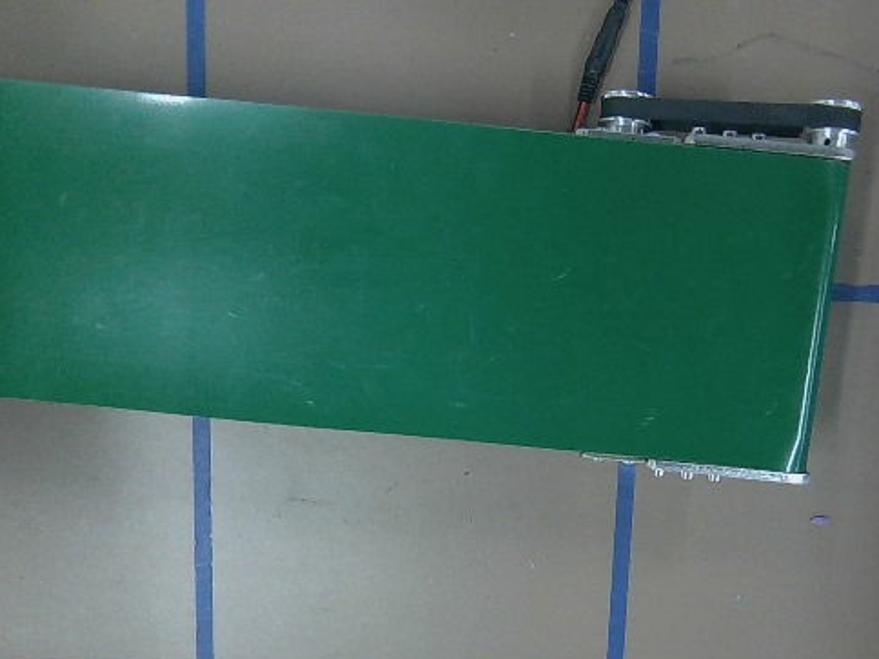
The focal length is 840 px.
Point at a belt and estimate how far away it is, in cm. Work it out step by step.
Position in the image: (375, 273)
Opposite edges: (369, 430), (395, 119)
Size in the image = √((395 - 369)² + (430 - 119)²) = 312 px
True size ≈ 14.8 cm
Depth = focal length · true size / size in the image = 840 · 14.8 / 312 = 39.8 cm
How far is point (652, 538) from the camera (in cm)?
48.9
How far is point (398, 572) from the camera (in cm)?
49.2
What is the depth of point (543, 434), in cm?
41.2
